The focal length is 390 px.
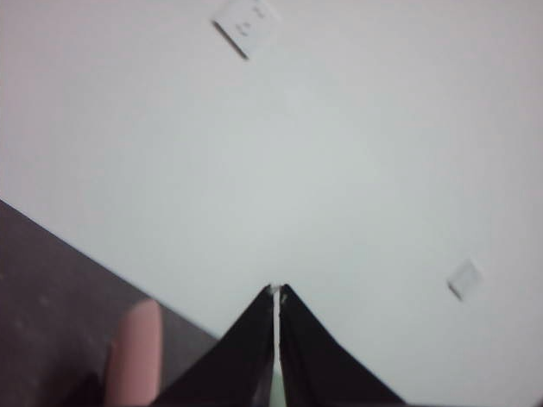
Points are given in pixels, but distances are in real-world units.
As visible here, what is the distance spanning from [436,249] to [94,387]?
834 millimetres

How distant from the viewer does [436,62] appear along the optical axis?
83.3 centimetres

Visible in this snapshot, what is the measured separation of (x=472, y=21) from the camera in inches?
32.54

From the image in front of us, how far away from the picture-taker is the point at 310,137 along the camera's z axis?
2.645 feet

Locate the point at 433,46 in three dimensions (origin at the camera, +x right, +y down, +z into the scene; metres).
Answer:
(0.340, -0.328, 0.821)

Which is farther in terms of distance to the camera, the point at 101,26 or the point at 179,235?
the point at 179,235

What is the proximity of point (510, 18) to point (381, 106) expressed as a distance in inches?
13.79

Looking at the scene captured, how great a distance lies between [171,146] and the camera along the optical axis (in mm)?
731

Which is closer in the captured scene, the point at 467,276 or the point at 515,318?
the point at 467,276

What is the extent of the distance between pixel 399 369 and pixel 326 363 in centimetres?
114.8

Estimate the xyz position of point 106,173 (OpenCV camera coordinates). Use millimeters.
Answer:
(-296, -54, 711)

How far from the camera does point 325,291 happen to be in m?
0.931

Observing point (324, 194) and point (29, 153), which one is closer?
point (29, 153)

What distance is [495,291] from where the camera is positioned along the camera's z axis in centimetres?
109.8

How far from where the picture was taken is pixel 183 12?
26.48 inches

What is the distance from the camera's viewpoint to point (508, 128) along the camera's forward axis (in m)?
0.927

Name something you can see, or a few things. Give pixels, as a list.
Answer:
- pink plate (133,353)

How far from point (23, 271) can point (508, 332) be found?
1251 millimetres
